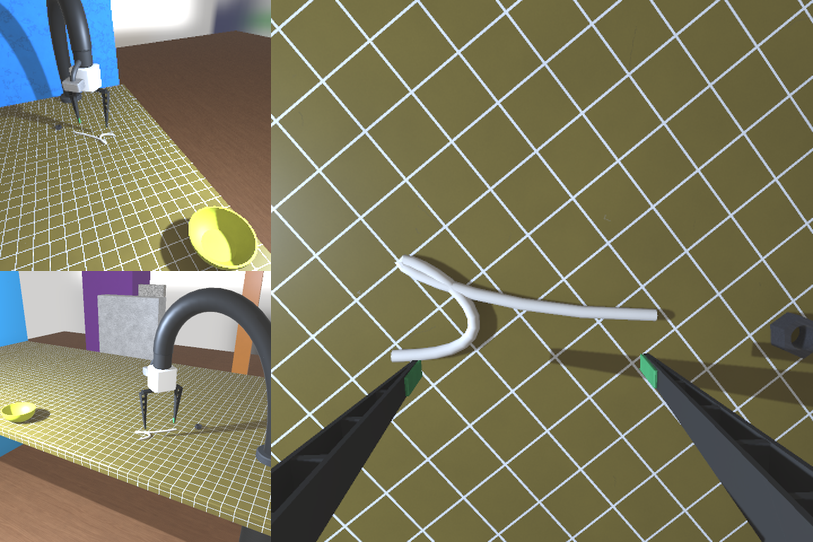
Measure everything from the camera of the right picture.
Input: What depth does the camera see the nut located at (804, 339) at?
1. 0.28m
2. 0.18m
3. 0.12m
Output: 2.
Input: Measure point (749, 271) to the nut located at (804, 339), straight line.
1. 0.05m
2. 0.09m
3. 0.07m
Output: 1.
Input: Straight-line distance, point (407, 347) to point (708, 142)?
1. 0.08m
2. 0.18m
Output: 2.
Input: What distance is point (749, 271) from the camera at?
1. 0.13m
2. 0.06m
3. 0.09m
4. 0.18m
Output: 4.
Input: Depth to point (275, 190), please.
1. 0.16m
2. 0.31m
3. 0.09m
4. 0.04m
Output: 1.
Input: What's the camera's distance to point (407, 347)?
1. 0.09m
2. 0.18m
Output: 2.
